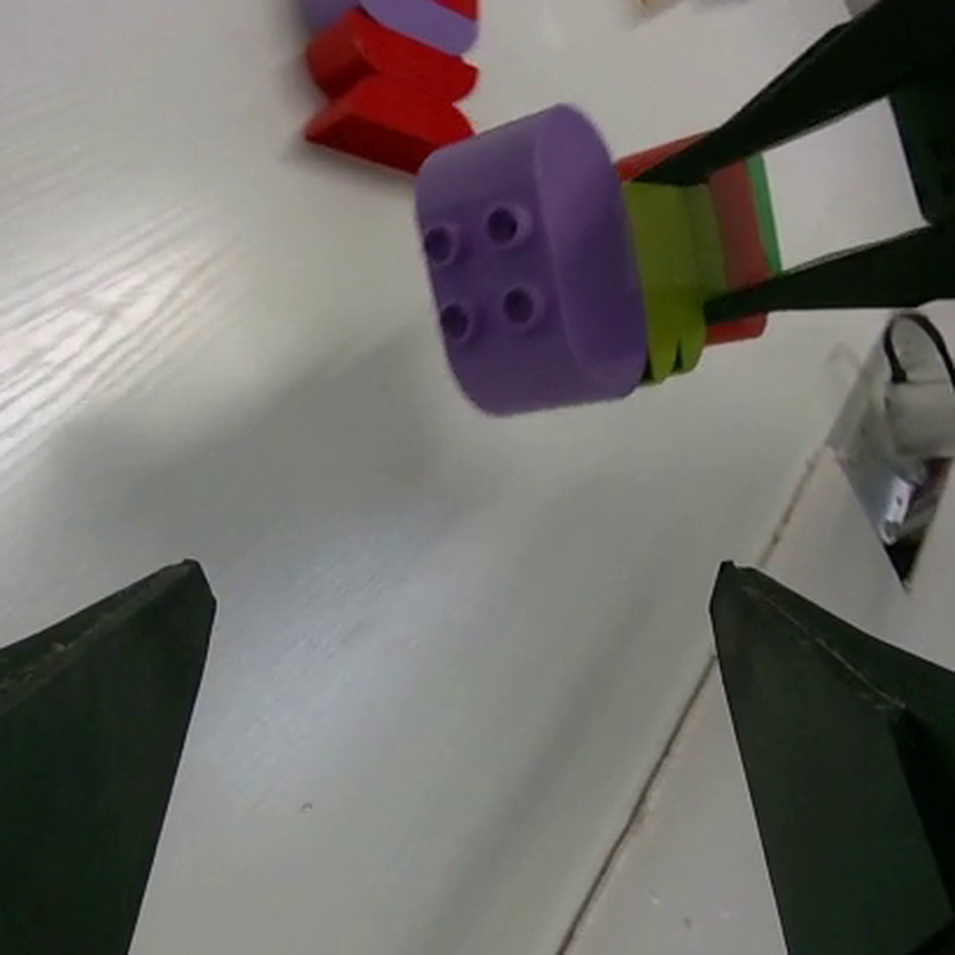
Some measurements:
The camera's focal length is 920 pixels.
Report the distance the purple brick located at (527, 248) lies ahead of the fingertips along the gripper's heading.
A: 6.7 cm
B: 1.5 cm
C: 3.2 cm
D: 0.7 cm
A
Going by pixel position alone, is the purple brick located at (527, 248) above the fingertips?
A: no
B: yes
B
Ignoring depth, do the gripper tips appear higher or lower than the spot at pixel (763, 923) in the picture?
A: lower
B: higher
B
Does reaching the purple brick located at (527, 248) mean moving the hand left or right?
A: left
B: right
B
